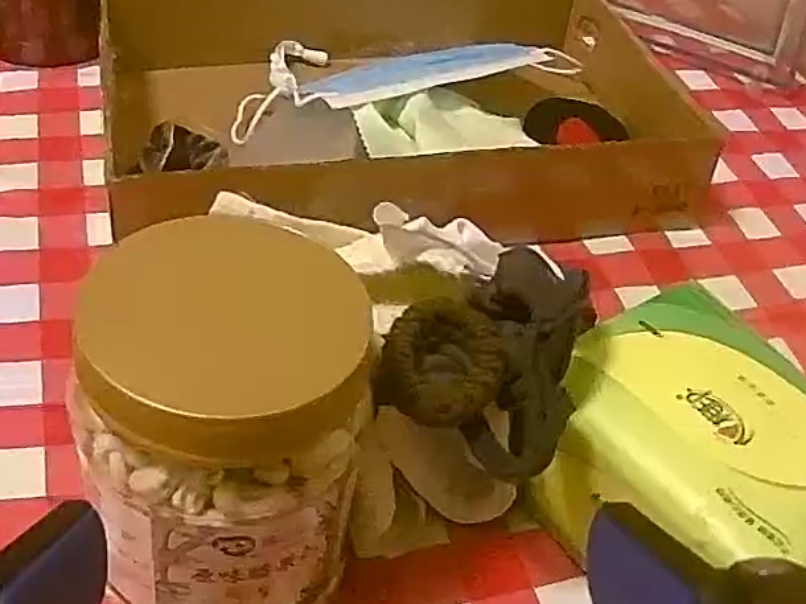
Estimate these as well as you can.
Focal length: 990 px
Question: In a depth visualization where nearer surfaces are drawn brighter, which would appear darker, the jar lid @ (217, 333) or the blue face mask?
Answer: the blue face mask

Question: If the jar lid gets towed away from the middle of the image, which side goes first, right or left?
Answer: left

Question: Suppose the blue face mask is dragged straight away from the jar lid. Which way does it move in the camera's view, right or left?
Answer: right

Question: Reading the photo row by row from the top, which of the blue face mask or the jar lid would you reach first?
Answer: the blue face mask

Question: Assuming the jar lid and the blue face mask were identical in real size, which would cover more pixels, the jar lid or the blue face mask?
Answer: the jar lid

